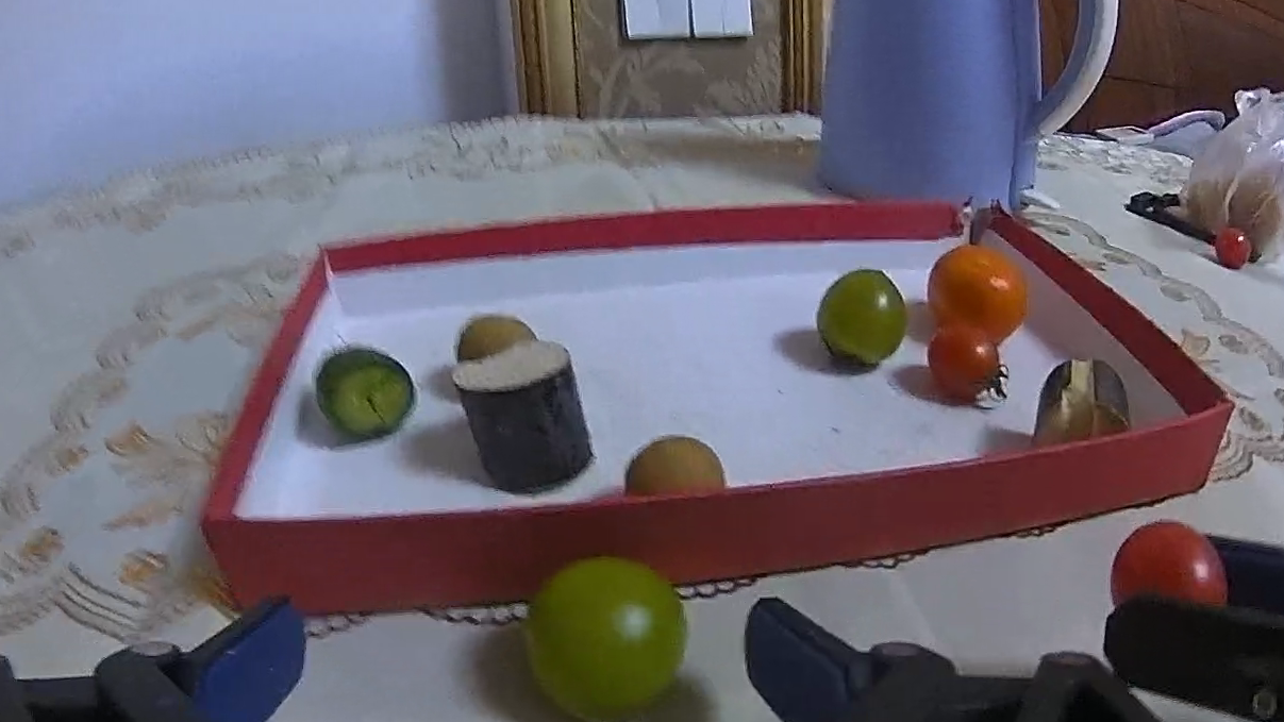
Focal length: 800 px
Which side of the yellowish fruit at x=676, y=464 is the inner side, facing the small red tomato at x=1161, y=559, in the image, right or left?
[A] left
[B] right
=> B
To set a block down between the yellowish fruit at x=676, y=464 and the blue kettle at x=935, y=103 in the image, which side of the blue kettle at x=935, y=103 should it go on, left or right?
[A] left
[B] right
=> A
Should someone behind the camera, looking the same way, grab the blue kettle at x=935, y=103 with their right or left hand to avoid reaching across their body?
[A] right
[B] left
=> A
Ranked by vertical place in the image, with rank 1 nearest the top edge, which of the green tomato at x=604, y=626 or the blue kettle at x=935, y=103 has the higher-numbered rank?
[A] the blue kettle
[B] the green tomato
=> B
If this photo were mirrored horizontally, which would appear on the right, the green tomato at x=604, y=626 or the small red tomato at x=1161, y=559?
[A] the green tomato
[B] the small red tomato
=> A
